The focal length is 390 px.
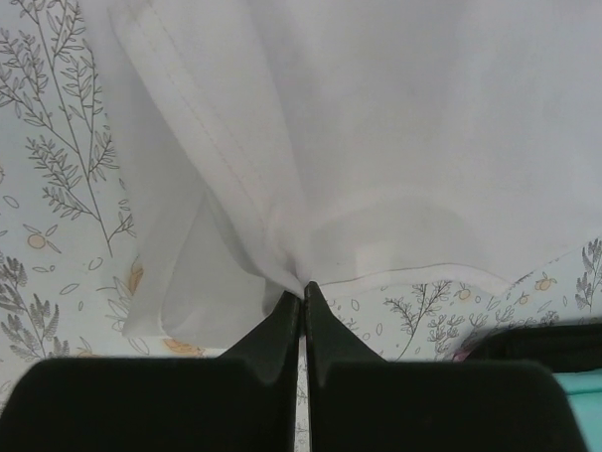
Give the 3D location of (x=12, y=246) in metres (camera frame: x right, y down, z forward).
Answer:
(-0.167, 0.012, 0.225)

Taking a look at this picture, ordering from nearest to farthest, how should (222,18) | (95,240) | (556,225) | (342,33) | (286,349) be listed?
(286,349)
(222,18)
(342,33)
(95,240)
(556,225)

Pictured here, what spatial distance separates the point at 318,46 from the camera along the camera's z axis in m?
0.209

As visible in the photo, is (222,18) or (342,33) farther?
(342,33)

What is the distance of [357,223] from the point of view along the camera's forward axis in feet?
0.836

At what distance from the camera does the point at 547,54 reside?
230 mm

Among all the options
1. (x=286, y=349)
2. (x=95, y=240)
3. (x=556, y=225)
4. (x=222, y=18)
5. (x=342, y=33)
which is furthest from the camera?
(x=556, y=225)

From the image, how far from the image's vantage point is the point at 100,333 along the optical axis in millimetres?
257

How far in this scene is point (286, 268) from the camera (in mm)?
150

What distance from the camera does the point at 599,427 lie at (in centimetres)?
29.7

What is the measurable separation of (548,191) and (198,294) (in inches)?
9.72

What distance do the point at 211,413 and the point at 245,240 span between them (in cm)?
12.6

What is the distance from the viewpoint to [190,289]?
23.7cm

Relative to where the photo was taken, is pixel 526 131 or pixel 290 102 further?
pixel 526 131

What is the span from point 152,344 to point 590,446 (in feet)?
1.150

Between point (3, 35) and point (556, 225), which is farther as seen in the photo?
point (556, 225)

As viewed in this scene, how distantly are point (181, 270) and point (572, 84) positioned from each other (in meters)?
0.268

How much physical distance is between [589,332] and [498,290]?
0.094 m

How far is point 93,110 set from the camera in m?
0.204

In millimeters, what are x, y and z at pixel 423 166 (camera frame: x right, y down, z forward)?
(78, -38, 247)

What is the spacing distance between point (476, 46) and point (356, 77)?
0.073 m

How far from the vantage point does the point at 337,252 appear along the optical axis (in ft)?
0.857

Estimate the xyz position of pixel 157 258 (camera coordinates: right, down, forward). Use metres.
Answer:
(-0.087, 0.020, 0.237)
